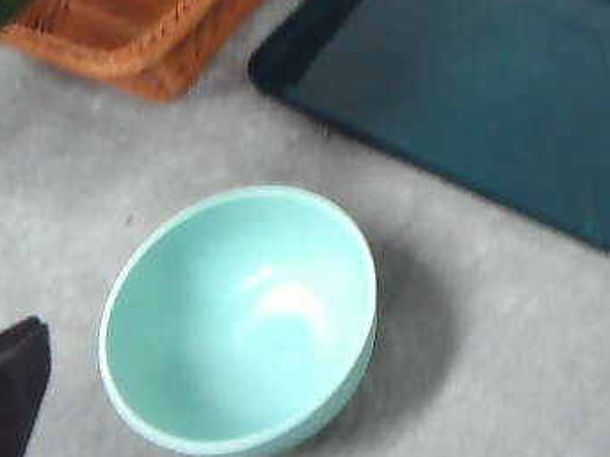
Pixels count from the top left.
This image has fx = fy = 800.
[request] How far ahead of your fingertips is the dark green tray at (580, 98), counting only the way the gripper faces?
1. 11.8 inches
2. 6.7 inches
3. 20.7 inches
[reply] 1
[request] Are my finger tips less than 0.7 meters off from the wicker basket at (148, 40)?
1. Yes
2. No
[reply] 1
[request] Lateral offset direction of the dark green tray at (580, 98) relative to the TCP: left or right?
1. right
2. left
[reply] 1
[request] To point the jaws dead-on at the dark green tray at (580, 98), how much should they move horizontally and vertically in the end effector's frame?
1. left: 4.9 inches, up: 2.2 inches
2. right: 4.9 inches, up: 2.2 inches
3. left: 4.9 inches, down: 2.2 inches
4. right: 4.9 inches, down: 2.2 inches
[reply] 4
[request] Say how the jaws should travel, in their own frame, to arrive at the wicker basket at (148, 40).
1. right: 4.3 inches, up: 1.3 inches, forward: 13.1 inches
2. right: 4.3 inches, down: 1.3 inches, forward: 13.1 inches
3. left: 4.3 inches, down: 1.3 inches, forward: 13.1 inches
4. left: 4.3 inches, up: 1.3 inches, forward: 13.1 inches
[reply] 3
